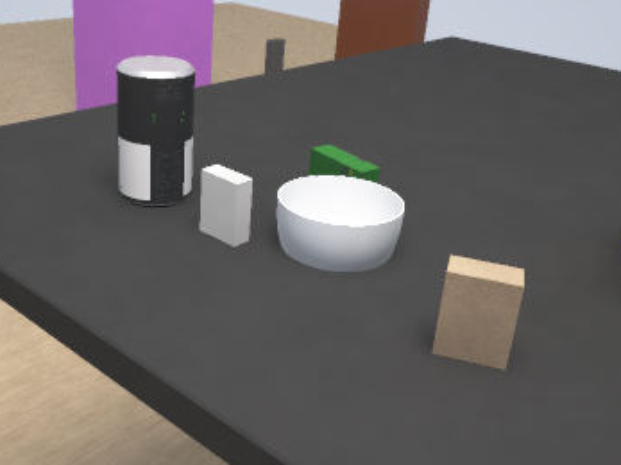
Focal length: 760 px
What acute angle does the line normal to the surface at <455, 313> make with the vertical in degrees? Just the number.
90
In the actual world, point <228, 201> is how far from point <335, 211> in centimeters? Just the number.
11.2
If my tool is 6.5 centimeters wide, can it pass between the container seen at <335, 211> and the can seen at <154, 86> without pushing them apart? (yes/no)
yes
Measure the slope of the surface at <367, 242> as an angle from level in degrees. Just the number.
86
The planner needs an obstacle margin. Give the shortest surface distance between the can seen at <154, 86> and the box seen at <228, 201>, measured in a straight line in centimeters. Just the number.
4.9
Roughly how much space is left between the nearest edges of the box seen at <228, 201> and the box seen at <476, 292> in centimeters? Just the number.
17.9
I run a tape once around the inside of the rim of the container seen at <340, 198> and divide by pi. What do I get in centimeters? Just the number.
9.9
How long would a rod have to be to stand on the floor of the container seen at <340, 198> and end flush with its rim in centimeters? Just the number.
3.5
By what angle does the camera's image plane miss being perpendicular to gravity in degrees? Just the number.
65
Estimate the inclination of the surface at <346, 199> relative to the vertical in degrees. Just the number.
6
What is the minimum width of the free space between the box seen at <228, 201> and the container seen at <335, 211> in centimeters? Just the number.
2.1
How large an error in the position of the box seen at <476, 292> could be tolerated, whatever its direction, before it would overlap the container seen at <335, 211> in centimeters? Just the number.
8.9
